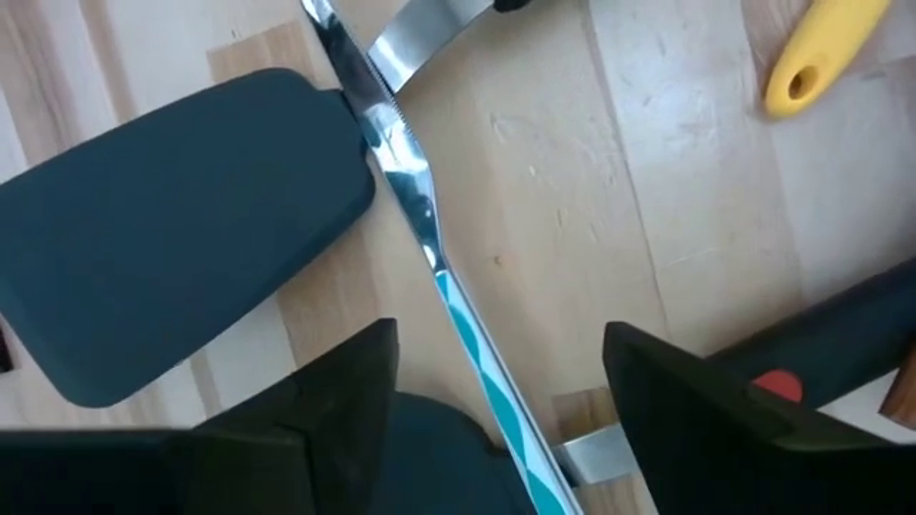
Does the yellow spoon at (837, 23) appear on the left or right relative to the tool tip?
right
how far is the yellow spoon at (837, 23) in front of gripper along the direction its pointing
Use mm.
51
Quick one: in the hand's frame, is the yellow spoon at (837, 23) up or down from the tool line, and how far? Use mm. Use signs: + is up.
72
